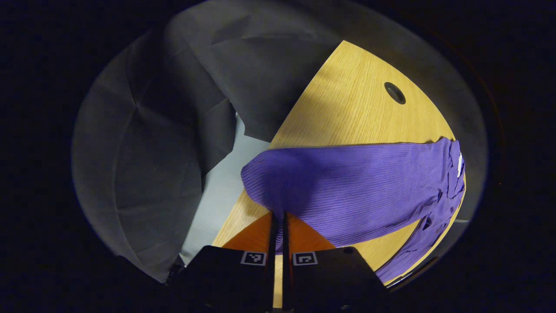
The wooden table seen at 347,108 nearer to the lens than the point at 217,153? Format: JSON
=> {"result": true}
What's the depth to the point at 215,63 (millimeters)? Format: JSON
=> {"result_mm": 274}
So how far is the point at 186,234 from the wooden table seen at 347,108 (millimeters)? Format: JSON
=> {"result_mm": 1184}
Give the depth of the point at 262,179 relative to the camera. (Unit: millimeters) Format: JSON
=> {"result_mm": 137}
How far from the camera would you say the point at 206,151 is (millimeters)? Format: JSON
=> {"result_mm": 629}
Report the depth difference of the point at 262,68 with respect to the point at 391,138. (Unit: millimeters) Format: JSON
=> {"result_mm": 172}
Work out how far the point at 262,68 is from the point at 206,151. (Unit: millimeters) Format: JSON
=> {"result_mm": 509}
